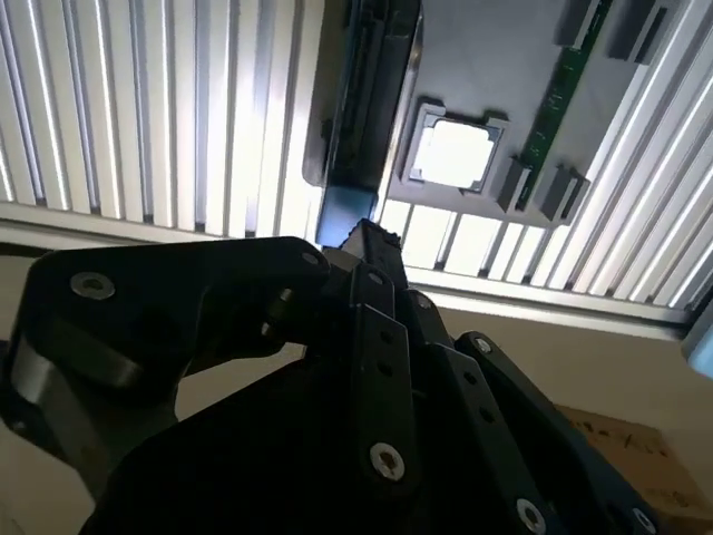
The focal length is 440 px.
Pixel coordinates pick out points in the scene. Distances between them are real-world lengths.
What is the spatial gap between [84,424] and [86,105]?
0.31 meters

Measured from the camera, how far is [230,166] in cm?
32.6

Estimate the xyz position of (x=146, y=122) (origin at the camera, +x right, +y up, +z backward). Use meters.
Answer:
(-0.147, 0.101, -0.311)

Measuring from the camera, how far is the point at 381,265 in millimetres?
137

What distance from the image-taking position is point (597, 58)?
27.8 centimetres

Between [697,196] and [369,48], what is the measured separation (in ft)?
1.06

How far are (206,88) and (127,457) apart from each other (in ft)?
0.94

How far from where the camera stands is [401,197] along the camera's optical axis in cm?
33.0

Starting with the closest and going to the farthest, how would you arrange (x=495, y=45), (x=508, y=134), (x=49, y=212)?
1. (x=495, y=45)
2. (x=508, y=134)
3. (x=49, y=212)

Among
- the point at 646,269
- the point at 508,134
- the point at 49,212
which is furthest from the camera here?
the point at 646,269

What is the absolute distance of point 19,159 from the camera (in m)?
0.32

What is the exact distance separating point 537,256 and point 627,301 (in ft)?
0.33

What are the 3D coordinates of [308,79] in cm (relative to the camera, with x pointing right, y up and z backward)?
(-3.1, 12.3, -29.3)

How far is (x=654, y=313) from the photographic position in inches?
15.54

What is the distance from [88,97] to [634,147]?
0.39 m

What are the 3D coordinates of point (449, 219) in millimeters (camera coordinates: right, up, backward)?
(74, 36, -346)

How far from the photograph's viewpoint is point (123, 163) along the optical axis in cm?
32.4

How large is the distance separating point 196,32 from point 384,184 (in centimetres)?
19.0

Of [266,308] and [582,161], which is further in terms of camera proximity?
[582,161]

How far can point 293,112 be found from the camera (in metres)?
0.30

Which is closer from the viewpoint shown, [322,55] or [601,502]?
[601,502]

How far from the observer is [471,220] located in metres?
0.35

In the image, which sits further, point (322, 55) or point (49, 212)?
point (49, 212)
